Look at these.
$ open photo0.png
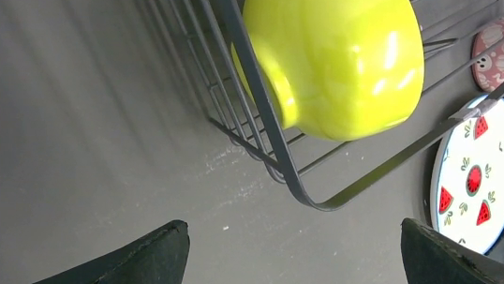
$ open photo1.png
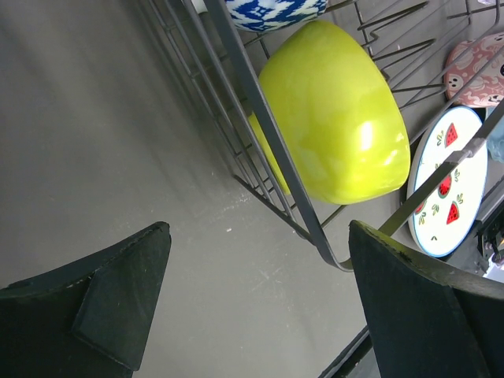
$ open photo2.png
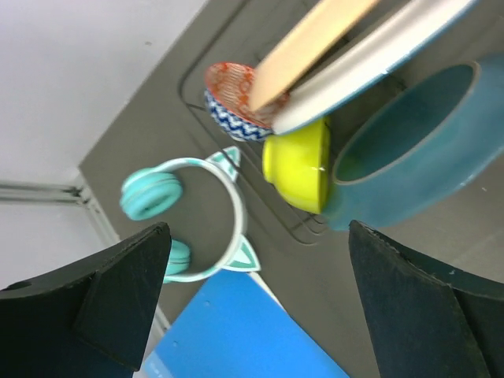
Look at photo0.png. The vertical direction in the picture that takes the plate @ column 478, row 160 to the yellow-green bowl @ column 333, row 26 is up.
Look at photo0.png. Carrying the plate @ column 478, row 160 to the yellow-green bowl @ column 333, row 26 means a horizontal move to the left in the frame.
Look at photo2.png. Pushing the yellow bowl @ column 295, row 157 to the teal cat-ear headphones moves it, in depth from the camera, farther
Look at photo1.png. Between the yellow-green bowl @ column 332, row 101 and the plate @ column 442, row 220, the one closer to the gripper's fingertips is the yellow-green bowl.
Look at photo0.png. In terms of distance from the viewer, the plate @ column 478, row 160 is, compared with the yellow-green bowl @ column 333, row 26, farther.
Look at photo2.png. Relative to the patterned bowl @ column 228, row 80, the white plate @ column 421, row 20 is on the right in the image.
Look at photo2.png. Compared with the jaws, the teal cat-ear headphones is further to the left in the image.
